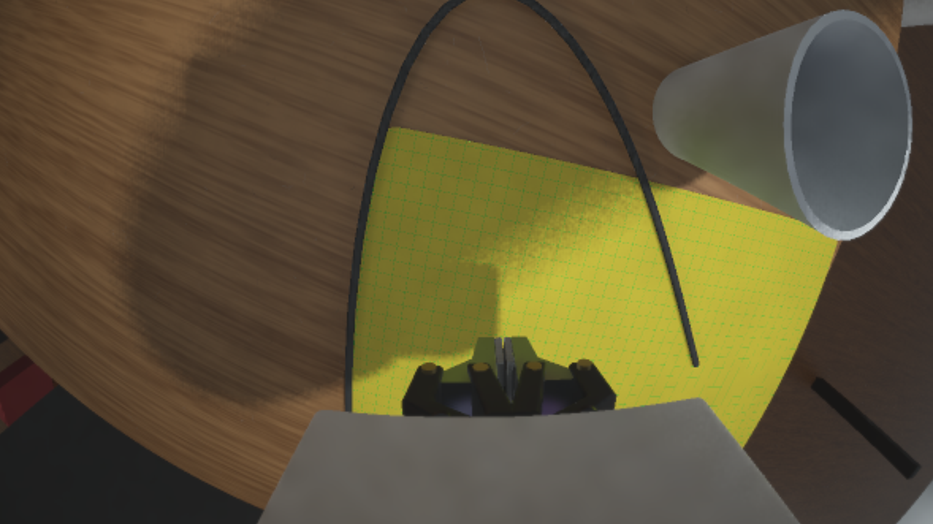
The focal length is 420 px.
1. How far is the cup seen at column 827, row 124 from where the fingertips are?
16.5 cm away.
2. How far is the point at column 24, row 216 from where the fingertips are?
39.0 cm away.
